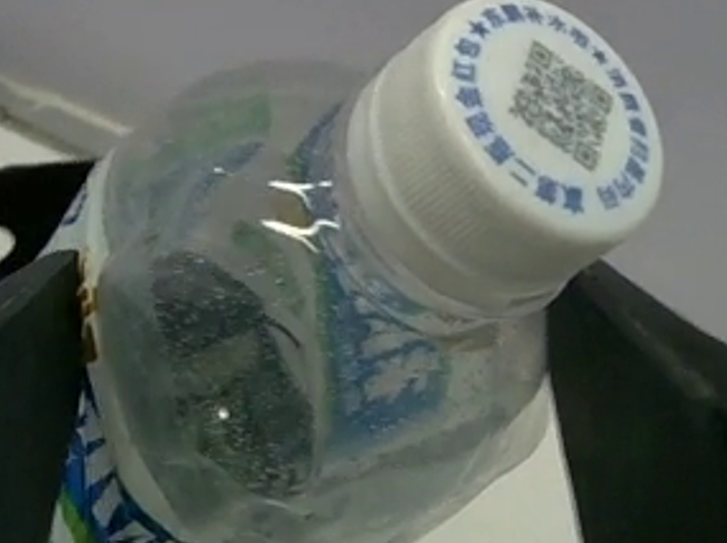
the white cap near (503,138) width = 37 millimetres.
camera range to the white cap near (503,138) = 105 millimetres.
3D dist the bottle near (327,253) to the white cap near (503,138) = 30 millimetres.
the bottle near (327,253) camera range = 124 millimetres.
